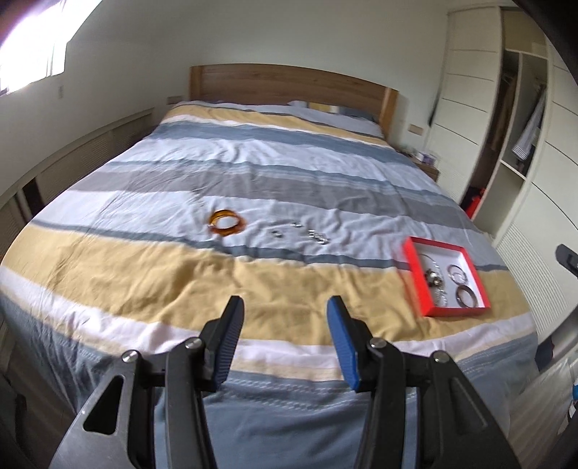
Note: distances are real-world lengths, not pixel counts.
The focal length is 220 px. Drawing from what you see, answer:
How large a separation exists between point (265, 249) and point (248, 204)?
0.17m

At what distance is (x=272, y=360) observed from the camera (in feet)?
0.84

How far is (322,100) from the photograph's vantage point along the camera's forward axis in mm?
1604

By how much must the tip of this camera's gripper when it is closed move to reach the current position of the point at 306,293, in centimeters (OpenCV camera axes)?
(3.4, 5.2, 24.4)

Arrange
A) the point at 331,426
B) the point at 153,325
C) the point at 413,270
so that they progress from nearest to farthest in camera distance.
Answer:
the point at 331,426
the point at 153,325
the point at 413,270

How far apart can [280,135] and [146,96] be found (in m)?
1.52

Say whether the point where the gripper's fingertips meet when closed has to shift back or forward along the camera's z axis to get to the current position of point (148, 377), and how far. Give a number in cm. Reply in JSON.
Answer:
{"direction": "back", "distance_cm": 7.1}

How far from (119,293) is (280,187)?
1.671 feet

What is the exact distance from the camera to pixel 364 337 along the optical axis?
83 millimetres

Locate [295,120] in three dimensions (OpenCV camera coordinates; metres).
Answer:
(0.064, -0.853, 1.376)

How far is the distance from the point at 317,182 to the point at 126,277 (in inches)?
24.02

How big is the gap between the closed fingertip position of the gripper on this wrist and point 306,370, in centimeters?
18.2

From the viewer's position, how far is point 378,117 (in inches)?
65.20

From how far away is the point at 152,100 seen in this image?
154.9 cm

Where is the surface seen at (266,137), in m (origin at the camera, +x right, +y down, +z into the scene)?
(-0.104, -0.556, 1.072)

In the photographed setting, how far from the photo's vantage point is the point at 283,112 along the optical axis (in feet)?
4.69

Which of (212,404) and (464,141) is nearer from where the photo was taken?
(212,404)

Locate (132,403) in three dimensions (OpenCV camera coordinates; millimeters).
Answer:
(-47, 49, 41)

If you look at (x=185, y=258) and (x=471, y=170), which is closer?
(x=185, y=258)

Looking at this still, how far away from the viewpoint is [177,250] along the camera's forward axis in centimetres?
38.4

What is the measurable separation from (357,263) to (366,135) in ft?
4.58

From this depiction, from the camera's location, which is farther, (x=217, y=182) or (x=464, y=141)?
(x=464, y=141)

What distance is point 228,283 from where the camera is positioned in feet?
1.18

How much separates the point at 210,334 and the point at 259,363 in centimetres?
20.0

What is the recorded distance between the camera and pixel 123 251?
369 millimetres

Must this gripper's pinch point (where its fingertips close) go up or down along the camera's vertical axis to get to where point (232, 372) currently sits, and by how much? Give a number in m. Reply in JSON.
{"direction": "down", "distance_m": 0.125}

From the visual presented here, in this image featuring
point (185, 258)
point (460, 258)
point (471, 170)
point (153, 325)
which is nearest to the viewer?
point (153, 325)
